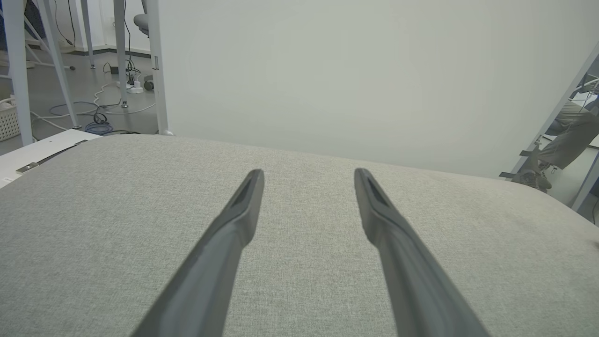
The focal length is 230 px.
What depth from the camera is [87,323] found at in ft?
0.532

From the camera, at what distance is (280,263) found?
9.19 inches

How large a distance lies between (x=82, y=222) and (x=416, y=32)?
73.3 centimetres

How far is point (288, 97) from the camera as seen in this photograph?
647 millimetres

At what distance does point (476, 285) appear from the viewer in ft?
0.817

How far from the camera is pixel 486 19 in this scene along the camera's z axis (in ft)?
1.792

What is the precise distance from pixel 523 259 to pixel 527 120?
62.2cm

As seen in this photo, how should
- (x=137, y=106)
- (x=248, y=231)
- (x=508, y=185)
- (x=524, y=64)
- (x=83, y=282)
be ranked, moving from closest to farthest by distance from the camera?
(x=248, y=231)
(x=83, y=282)
(x=508, y=185)
(x=524, y=64)
(x=137, y=106)

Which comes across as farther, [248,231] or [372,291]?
[372,291]

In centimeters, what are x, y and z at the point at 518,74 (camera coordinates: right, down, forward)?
(61.7, -24.0, 61.3)

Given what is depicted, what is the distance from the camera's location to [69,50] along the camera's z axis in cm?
216.7

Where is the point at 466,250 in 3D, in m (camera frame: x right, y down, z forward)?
(0.221, 0.120, 0.292)

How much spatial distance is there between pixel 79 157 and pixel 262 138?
1.438 feet

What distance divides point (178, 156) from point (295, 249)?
0.835 feet

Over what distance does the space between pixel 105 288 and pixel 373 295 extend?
24.2cm

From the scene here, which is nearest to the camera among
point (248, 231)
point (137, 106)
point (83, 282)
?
point (248, 231)

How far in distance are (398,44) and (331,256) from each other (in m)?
0.563

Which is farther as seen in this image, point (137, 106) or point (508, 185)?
point (137, 106)

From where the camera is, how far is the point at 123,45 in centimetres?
121.6

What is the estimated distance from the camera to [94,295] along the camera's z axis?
0.179m

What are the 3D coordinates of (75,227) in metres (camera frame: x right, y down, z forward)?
(-0.235, 0.071, 0.229)

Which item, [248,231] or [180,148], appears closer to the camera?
[248,231]

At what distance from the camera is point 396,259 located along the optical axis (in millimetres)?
65
